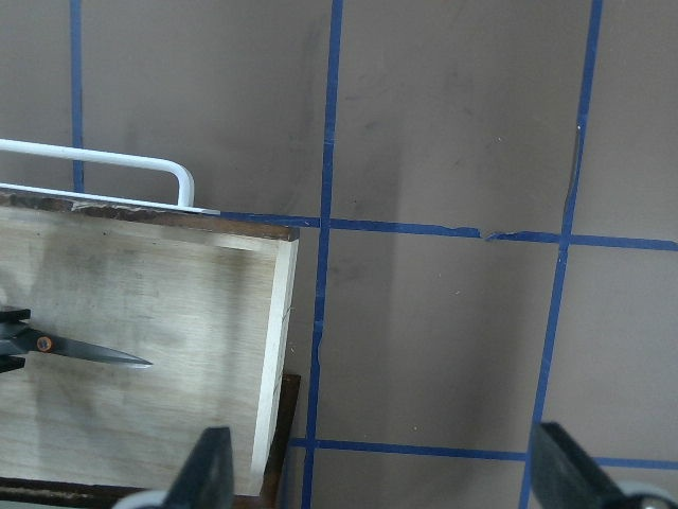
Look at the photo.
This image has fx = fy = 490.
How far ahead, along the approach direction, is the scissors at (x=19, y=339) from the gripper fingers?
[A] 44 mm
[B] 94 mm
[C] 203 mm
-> C
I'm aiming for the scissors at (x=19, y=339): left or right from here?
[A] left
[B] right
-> A
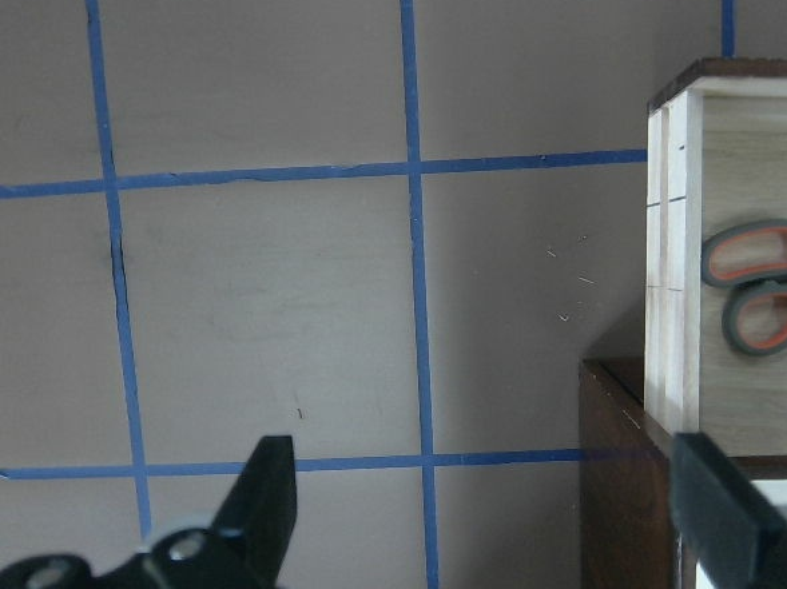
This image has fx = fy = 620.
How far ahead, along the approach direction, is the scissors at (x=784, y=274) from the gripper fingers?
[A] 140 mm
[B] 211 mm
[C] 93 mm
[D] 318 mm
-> B
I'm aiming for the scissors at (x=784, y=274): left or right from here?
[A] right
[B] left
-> A
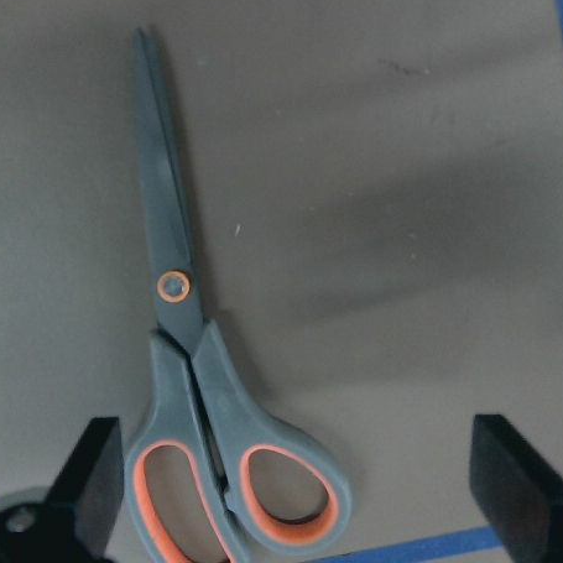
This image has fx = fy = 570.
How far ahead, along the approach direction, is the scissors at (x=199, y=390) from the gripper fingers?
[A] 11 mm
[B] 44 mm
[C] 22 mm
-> B
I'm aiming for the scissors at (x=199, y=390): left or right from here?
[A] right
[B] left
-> B
